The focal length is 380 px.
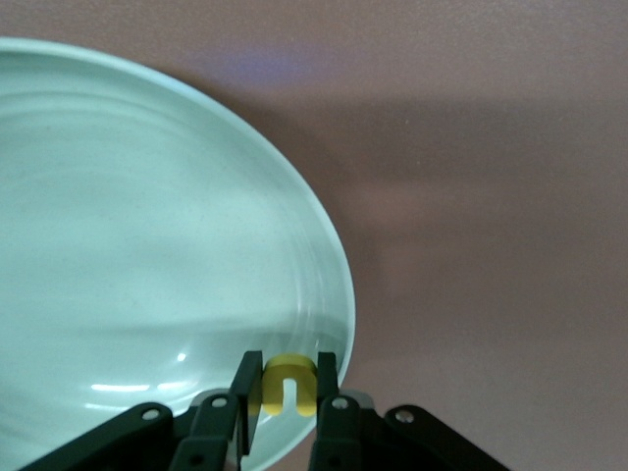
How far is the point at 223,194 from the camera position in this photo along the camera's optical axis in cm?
13.9

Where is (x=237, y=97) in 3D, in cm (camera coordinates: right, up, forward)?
(-2.7, 4.9, 13.2)

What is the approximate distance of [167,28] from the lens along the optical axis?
0.401ft

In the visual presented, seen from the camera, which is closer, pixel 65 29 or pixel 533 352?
pixel 65 29

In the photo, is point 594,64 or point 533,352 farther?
point 533,352

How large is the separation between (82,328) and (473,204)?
170mm

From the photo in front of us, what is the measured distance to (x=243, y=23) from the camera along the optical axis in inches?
4.87

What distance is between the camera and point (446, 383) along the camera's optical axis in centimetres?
19.5

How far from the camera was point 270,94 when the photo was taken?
13.3 centimetres

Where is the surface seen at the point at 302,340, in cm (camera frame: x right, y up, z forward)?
(-0.6, -4.5, 16.6)

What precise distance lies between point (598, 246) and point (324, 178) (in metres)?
0.129

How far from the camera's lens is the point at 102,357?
16.3 centimetres

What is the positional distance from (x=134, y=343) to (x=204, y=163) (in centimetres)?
8.7

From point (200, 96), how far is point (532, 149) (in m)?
0.126

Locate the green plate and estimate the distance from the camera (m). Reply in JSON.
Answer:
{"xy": [147, 255], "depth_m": 0.148}

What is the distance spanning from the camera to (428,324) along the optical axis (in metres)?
0.179

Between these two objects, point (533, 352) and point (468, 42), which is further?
point (533, 352)

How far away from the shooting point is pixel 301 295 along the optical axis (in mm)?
159
